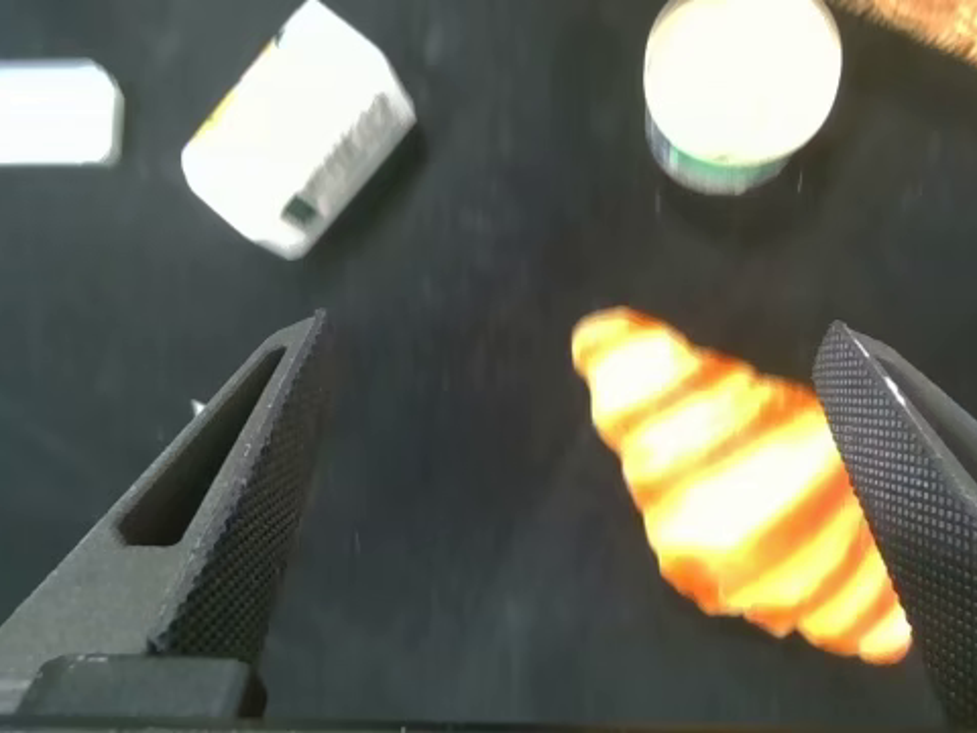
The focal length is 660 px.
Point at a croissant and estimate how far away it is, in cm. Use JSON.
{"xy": [715, 428], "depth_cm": 21.5}
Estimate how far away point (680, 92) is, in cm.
22.8
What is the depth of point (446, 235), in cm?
27.1
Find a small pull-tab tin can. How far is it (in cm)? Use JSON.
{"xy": [741, 53], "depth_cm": 22.7}
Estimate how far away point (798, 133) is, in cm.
22.5
